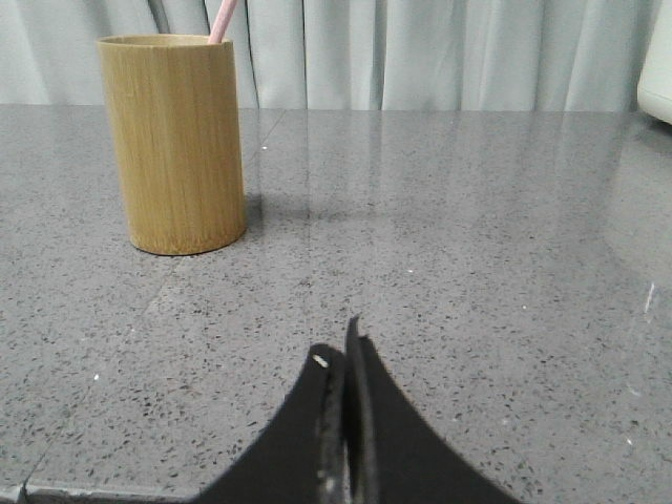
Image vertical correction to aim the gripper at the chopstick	up
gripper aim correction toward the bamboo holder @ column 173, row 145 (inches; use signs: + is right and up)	-3.9, +0.6
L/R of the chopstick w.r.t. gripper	left
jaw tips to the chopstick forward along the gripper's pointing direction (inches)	9.2
